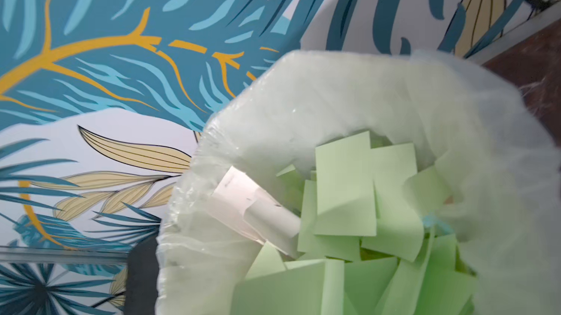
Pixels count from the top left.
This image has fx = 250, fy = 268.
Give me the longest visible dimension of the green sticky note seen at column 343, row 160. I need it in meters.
0.074 m
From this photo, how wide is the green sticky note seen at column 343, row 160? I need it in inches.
1.8 in
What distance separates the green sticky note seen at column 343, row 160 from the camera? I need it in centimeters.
20.9 cm
